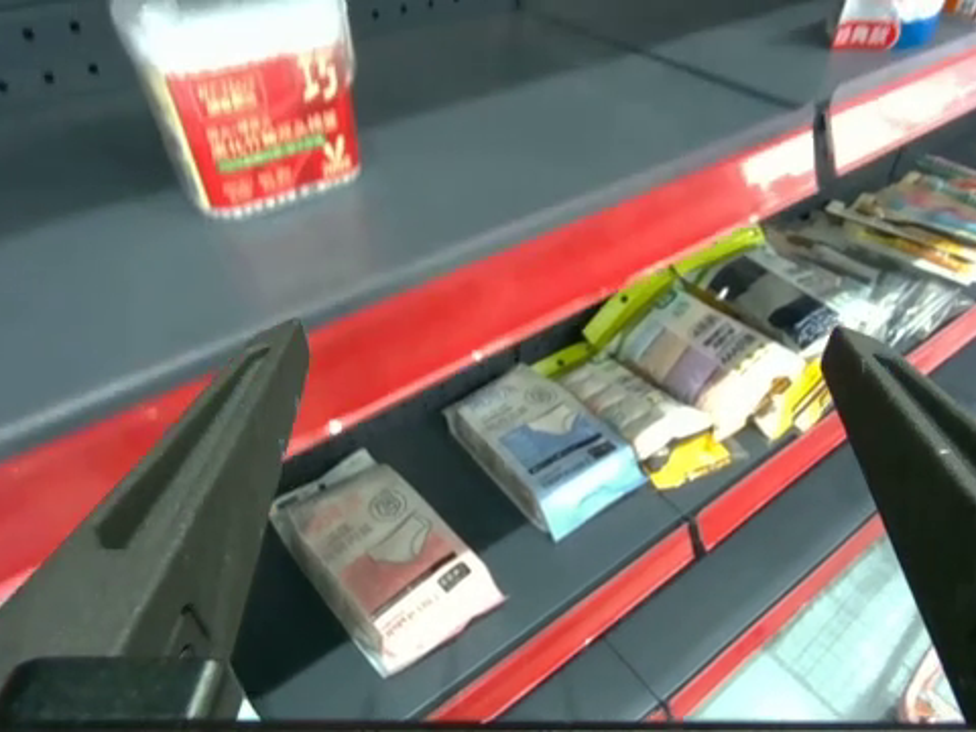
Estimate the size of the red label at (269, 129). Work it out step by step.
Real size ≈ 7.5 cm
Opposite edges: (188, 144), (352, 115)
Size in the image = √((352 - 188)² + (144 - 115)²) = 167 px
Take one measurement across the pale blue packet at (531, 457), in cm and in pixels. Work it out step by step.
Real size ≈ 12.8 cm
Opposite edges: (502, 486), (585, 408)
Size in the image = √((585 - 502)² + (486 - 408)²) = 114 px
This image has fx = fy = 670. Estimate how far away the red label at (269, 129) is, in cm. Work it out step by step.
Depth = focal length · real size / size in the image = 670 · 7.5 / 167 = 30.1 cm
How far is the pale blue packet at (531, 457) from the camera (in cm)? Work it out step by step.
Depth = focal length · real size / size in the image = 670 · 12.8 / 114 = 75.2 cm
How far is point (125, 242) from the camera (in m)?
0.310
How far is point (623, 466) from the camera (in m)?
0.705
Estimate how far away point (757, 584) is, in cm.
107.5
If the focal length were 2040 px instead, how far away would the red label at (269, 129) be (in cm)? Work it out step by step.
Depth = focal length · real size / size in the image = 2040 · 7.5 / 167 = 91.6 cm
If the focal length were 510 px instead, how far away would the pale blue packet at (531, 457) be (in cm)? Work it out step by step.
Depth = focal length · real size / size in the image = 510 · 12.8 / 114 = 57.3 cm
